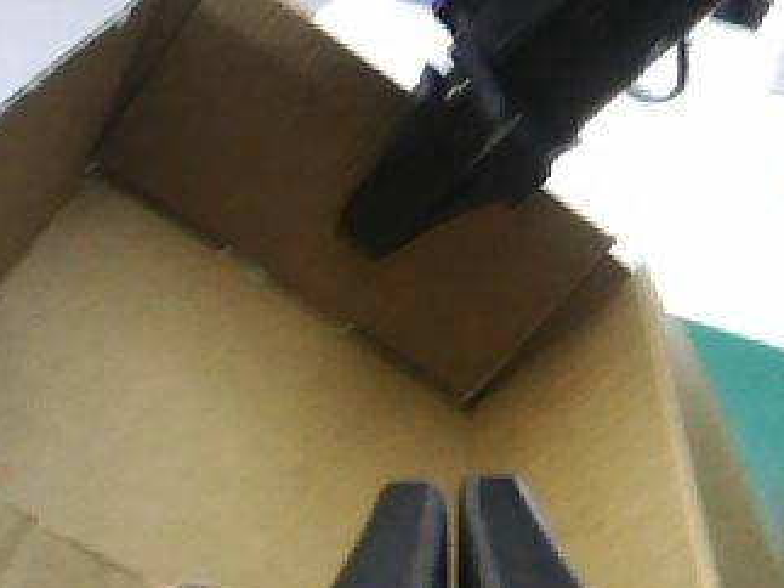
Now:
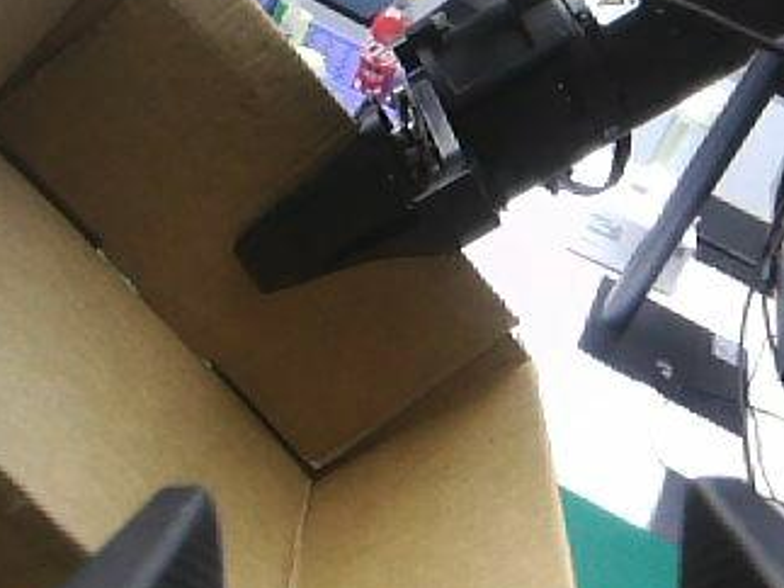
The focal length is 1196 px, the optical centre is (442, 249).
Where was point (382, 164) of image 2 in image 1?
[443, 129]
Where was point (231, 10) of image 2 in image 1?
[275, 18]
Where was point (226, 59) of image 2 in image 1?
[284, 61]
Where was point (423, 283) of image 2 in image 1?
[513, 225]
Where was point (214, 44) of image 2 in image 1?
[270, 51]
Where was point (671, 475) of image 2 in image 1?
out of view
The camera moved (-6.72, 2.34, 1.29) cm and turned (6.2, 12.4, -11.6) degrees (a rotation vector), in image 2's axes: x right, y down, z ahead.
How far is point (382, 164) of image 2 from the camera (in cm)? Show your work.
In image 1: (443, 129)
Lens distortion: small
Corrected for the turn = (443, 129) rotated by (-6.2, -12.4, 11.6) degrees = (194, 233)
Shift in x = 194 - 382 = -188 px
Pixels from centre = 194 - 442 = -248 px
Depth = (focal length * move right - pixels from centre * move ahead) / shift = (1196 * (-6.72) - (-248) * 1.29) / (-188) = (-8037.12 - (-319.92)) / (-188) = -7717.2 / (-188) = 41.0 cm
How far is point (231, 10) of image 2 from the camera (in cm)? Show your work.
In image 1: (275, 18)
Lens distortion: small
Corrected for the turn = (275, 18) rotated by (-6.2, -12.4, 11.6) degrees = (45, 85)
Shift in x = 45 - 231 = -186 px
Pixels from centre = 45 - 442 = -397 px
Depth = (focal length * move right - pixels from centre * move ahead) / shift = (1196 * (-6.72) - (-397) * 1.29) / (-186) = (-8037.12 - (-512.13)) / (-186) = -7524.99 / (-186) = 40.5 cm
